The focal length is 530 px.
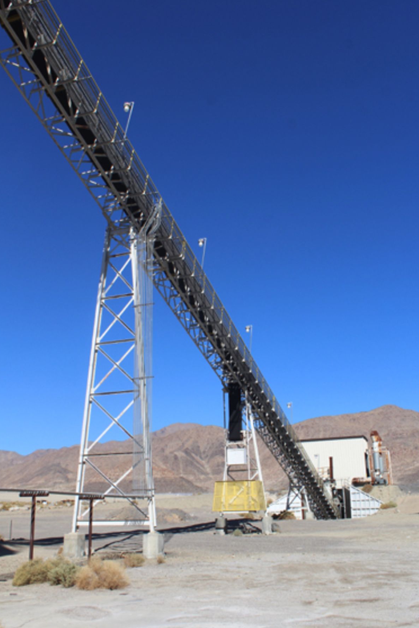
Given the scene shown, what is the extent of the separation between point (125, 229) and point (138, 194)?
1241 mm

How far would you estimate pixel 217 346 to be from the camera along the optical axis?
22.6m

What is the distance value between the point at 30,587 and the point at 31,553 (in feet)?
5.24

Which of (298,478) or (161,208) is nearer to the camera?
(161,208)

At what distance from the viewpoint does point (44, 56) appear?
1270cm

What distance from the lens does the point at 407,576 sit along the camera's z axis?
1121cm

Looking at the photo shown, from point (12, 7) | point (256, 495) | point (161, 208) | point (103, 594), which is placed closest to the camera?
point (103, 594)

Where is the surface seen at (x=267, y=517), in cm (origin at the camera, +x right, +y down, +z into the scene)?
(263, 932, 2407)

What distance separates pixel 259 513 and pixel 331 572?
12538 millimetres

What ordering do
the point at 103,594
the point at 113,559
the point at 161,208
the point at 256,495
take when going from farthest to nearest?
the point at 256,495, the point at 161,208, the point at 113,559, the point at 103,594

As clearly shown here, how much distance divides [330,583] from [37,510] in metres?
44.2

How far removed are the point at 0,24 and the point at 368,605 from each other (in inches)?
548

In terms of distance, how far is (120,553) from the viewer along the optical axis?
15122 mm

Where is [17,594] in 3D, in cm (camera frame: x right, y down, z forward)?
(-358, 521, 973)

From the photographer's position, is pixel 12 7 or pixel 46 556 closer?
pixel 12 7

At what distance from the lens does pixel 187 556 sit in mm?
15527

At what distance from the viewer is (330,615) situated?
741cm

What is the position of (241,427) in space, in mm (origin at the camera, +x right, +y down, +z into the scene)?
(1509, 5332, 24687)

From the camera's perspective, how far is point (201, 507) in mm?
52385

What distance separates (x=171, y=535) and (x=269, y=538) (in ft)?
13.6

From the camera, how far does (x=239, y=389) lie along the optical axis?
24.9 metres

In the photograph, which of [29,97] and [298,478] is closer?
[29,97]

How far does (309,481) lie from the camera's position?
101 ft
